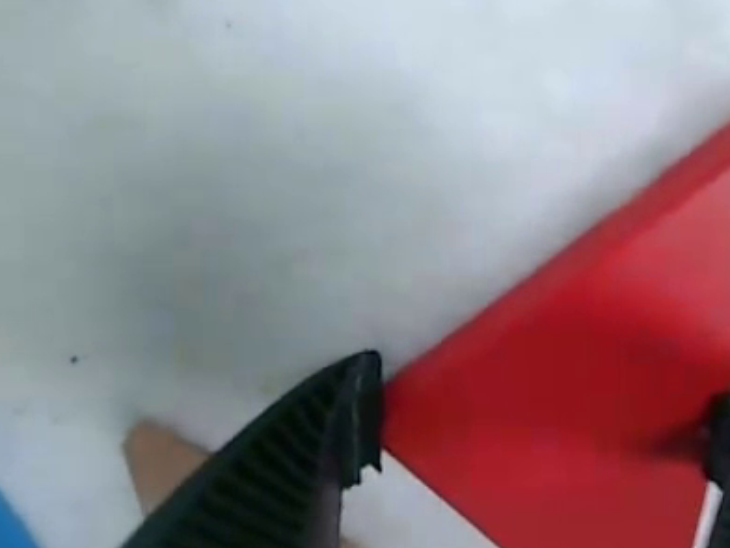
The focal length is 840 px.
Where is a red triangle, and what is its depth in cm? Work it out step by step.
Location: (542, 420)
Edge pixels: (472, 321), (728, 387)
Apparent span = √((728 − 472)² + (387 − 321)²) = 264 px
Actual span ≈ 3.5 cm
Depth = focal length × actual span ÷ apparent span = 840 × 3.5 ÷ 264 = 11.1 cm
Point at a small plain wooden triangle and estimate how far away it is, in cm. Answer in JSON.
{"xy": [159, 453], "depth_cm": 12.4}
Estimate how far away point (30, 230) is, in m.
0.108
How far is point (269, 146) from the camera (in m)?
0.101
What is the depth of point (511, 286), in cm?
10.8
